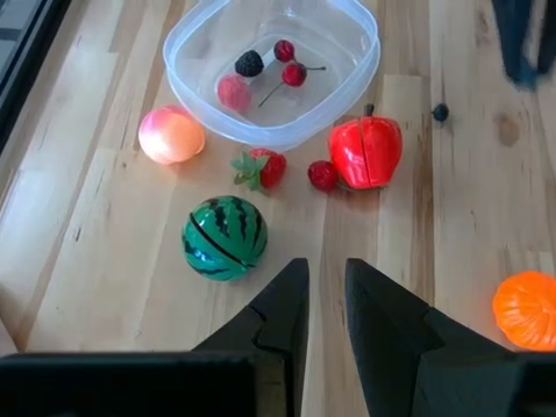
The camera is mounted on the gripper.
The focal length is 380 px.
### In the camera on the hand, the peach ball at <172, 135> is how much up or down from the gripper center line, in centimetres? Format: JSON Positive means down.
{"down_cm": -1.0}

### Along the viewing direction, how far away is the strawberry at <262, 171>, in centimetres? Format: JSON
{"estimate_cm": 30.5}

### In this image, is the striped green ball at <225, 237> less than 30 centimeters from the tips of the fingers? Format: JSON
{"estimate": true}

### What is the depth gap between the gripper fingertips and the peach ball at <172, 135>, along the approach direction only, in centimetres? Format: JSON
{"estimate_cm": 21.6}

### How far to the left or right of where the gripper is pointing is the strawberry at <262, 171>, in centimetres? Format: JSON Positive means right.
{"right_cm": -4.1}

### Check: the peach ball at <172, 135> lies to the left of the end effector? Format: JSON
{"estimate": true}

